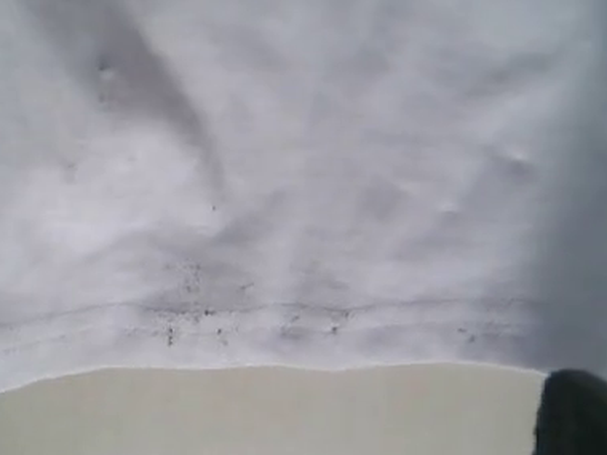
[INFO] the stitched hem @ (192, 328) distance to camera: 230 millimeters.
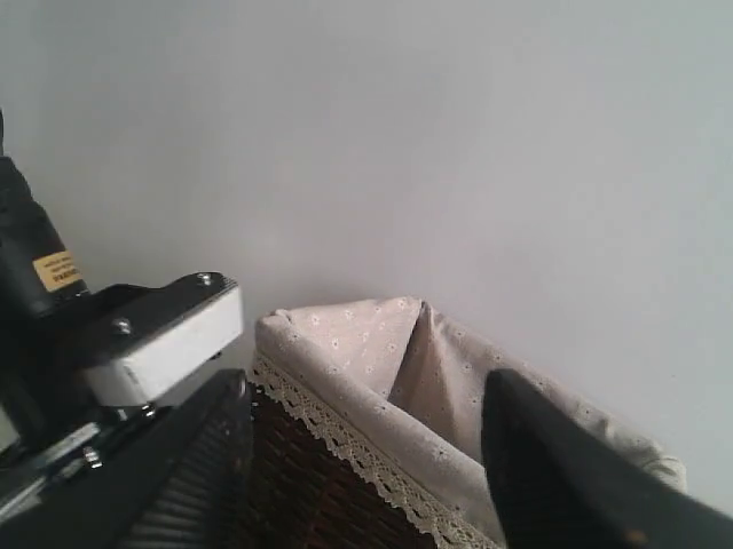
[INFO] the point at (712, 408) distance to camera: 504 millimeters.
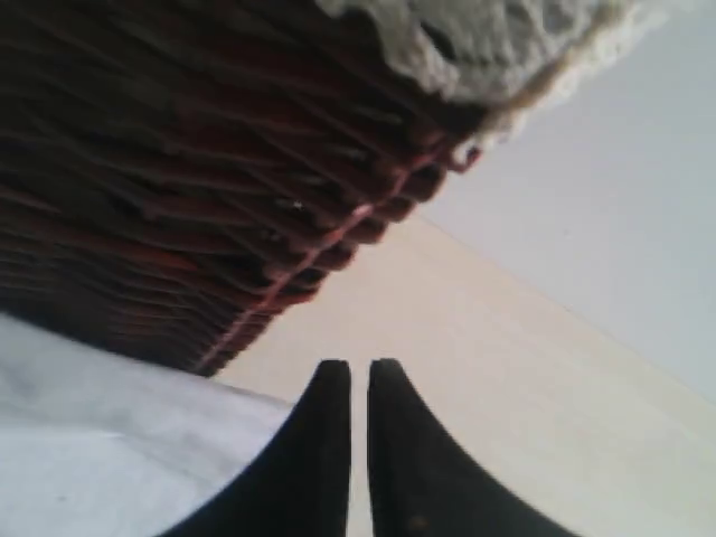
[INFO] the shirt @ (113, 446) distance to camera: 314 millimeters.
